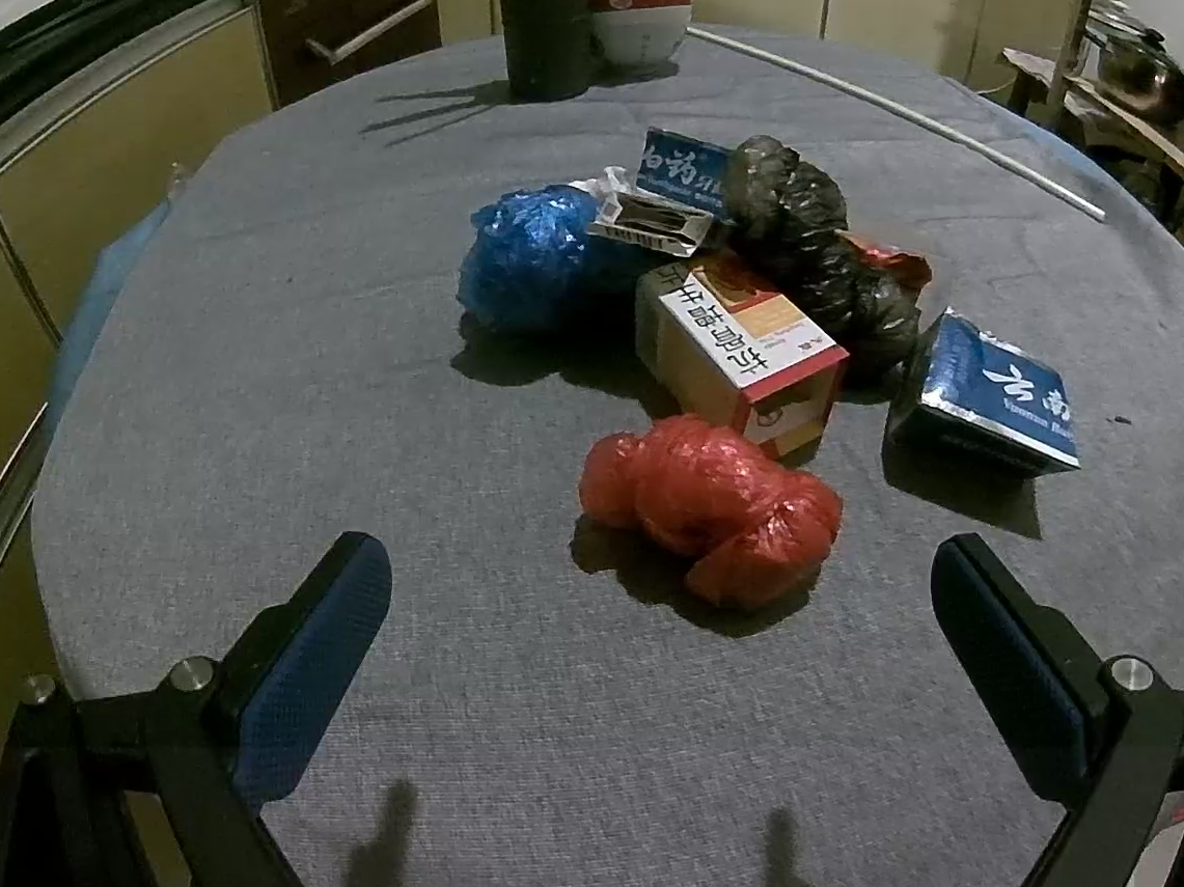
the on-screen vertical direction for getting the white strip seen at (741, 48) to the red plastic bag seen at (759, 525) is down
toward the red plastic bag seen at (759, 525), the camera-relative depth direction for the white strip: closer
